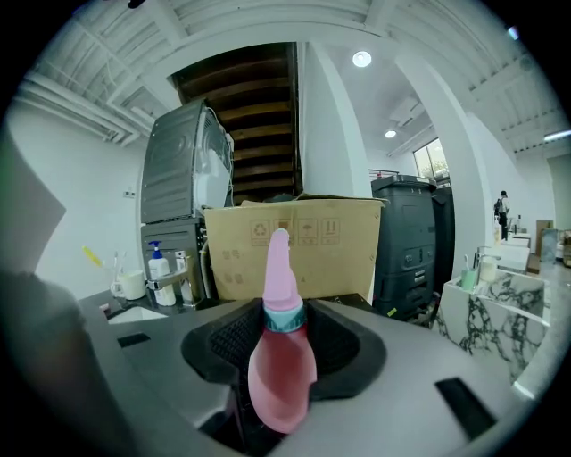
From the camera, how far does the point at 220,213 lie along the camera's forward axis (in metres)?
0.346

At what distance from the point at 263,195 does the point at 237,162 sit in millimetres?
763

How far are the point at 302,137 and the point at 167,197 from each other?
194.7 centimetres

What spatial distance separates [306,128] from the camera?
142.8 cm

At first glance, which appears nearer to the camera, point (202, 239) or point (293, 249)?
point (293, 249)

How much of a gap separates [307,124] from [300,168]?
89.0cm

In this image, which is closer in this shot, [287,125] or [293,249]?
[293,249]

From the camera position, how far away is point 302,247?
1.136 ft

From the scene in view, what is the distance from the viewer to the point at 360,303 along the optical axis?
0.996ft

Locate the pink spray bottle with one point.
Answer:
[280, 379]

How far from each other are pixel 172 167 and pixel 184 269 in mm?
691

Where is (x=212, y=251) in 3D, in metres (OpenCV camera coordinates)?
(-0.212, 0.059, 0.368)

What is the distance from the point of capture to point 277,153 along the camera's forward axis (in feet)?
5.653

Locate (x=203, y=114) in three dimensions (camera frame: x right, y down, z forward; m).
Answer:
(-0.527, -0.760, 0.638)

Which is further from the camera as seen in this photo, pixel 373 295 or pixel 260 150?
pixel 260 150

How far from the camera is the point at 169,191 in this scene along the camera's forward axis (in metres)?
0.625

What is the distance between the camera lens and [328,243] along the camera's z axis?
0.345 meters

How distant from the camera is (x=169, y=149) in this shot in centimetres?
61.9
